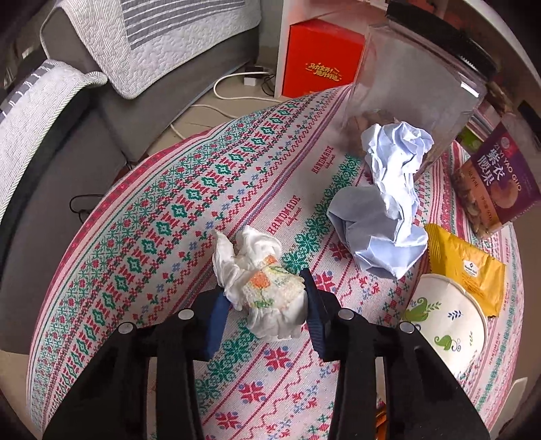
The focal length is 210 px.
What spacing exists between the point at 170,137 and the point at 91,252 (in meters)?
0.51

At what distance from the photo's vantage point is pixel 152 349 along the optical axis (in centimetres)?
6.2

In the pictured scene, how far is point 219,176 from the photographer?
0.17 metres

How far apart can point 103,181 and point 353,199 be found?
515 mm

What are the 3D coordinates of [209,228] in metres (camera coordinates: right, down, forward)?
(-0.040, 0.003, 0.145)

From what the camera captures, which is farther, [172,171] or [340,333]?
[172,171]

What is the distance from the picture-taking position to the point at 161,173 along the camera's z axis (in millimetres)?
167

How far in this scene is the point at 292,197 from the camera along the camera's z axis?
0.16m

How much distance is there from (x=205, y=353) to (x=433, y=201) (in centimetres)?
22.8

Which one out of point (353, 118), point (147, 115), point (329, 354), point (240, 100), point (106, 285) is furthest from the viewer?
point (240, 100)

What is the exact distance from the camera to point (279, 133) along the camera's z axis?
20.3cm

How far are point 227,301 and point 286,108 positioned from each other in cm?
21.8

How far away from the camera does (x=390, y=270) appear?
0.337 feet

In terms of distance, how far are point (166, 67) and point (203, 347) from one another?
565mm

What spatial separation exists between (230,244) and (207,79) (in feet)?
2.23

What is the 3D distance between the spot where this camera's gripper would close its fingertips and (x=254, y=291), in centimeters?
3.6

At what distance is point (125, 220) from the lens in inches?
5.62

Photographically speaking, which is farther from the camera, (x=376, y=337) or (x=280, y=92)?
(x=280, y=92)

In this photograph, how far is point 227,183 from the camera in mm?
169

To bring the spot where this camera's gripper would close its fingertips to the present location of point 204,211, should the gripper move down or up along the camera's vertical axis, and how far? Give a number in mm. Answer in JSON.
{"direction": "up", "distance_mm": 44}

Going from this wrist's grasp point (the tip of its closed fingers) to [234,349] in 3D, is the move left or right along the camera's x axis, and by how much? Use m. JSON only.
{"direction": "left", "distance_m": 0.020}

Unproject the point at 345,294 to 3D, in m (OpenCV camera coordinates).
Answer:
(0.053, 0.048, 0.128)

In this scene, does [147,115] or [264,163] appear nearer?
[264,163]

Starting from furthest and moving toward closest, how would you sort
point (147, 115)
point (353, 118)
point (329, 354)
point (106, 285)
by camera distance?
point (147, 115) → point (353, 118) → point (106, 285) → point (329, 354)

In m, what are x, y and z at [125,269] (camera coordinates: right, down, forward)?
(-0.104, 0.034, 0.126)

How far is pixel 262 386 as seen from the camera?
3.92 inches

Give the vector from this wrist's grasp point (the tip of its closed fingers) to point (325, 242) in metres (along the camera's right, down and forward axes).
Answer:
(0.043, -0.022, 0.015)
